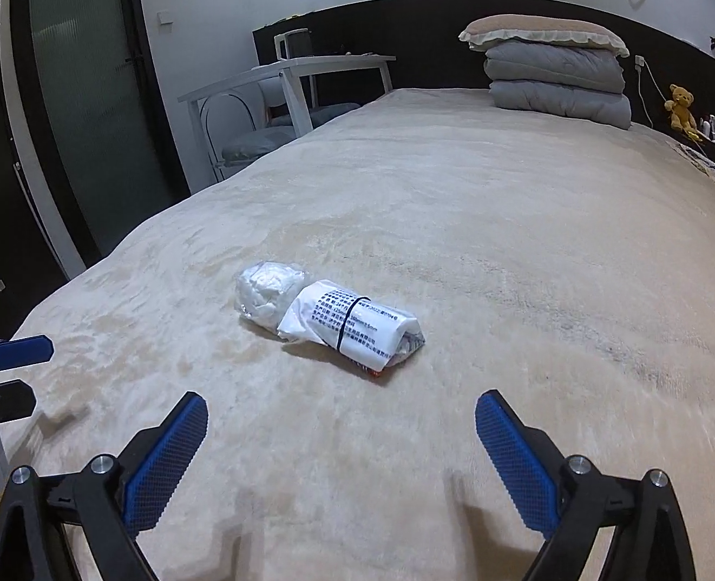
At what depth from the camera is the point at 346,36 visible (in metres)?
1.503

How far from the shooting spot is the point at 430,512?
0.422 feet

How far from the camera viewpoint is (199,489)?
0.144 m

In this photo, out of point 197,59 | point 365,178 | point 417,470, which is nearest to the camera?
point 417,470

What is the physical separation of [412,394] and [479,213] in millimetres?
219

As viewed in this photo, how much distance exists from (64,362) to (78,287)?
164mm

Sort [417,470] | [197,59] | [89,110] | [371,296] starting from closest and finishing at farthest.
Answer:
[417,470] < [371,296] < [89,110] < [197,59]

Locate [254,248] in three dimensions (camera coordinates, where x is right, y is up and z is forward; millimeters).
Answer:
(-101, 42, 315)

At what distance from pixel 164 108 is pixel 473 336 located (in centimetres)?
177.2

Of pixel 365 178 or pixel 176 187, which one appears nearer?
pixel 365 178

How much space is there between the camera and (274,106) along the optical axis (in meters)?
1.666

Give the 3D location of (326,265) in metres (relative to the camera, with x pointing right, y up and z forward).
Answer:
(-0.026, 0.021, 0.279)

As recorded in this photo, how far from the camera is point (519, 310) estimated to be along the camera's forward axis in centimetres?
21.3

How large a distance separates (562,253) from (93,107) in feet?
5.567

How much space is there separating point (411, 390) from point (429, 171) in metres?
0.346

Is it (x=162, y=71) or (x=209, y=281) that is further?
(x=162, y=71)

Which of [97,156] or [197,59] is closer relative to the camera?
[97,156]

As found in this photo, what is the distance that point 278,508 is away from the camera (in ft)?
0.452

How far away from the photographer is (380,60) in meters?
1.404

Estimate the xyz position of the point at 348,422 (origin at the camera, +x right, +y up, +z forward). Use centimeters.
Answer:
(-0.5, -7.3, 17.3)

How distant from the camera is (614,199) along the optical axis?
32.6 centimetres

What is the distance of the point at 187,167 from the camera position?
1.526m

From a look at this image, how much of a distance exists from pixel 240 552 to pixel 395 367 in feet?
0.457
